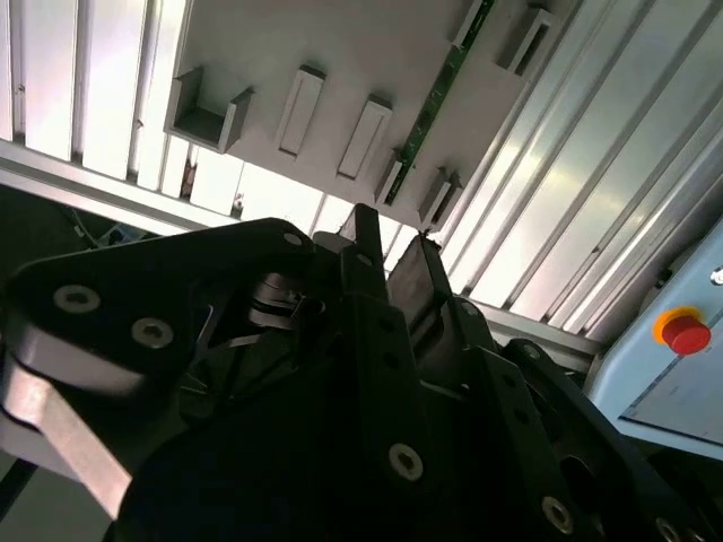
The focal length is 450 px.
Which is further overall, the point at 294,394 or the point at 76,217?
the point at 76,217

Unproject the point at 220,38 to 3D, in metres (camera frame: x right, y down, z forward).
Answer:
(-0.085, -0.141, 0.272)

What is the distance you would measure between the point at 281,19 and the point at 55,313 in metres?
0.255

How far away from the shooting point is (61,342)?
62 mm

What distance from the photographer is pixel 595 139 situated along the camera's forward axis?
30.8 cm

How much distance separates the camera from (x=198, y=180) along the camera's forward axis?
0.329 m

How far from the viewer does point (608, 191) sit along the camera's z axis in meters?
0.328

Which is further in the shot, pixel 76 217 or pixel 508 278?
pixel 76 217

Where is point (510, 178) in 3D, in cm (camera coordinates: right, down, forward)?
(11.0, -6.5, 32.5)

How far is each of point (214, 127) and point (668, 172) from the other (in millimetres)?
319

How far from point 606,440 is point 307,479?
0.220 feet

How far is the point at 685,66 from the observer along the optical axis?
0.928 feet

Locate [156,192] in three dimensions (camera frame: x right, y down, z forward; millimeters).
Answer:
(-153, -57, 335)

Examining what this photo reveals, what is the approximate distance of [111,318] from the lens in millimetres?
68

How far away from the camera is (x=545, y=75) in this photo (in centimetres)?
28.7

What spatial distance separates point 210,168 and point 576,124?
259mm

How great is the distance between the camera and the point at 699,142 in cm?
30.8

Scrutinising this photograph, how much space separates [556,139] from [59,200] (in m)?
0.370

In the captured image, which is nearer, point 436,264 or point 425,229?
point 436,264

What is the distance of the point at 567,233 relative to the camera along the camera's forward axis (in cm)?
34.7

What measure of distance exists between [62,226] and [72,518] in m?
0.806

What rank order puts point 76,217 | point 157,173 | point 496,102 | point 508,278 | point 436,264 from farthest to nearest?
point 76,217
point 508,278
point 157,173
point 496,102
point 436,264

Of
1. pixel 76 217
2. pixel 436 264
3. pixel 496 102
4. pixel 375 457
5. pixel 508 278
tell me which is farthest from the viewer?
pixel 76 217
